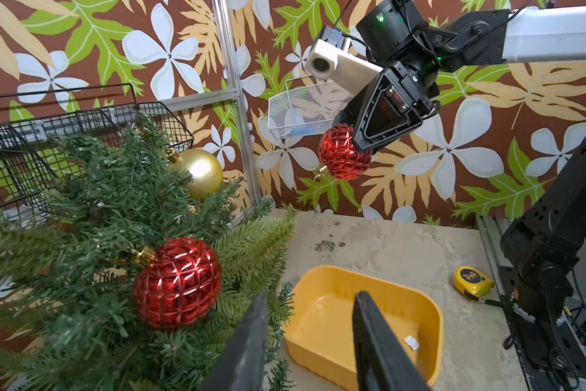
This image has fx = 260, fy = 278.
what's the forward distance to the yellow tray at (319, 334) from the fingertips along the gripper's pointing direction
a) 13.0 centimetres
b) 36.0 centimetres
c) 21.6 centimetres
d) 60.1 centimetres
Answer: c)
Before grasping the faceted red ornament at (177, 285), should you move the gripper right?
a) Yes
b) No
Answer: b)
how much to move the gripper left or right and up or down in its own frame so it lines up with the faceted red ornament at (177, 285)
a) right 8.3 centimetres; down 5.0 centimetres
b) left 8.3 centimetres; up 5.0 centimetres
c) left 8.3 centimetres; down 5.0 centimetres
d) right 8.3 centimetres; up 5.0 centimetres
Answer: c)
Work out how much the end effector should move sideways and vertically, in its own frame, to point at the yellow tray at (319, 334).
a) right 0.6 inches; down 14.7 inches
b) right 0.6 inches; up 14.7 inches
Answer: a)
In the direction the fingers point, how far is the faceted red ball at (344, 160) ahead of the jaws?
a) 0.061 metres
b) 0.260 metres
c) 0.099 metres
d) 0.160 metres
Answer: d)
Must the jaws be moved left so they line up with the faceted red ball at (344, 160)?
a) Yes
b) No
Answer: b)
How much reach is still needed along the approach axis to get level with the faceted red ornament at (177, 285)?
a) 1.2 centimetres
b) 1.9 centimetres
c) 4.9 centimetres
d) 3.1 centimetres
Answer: c)
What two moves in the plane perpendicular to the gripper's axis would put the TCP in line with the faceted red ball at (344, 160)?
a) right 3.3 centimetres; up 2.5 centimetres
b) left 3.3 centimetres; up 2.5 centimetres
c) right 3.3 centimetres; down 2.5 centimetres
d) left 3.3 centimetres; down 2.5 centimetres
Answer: c)
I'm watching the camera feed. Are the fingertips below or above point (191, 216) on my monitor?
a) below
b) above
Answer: a)
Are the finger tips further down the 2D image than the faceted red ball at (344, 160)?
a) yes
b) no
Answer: a)
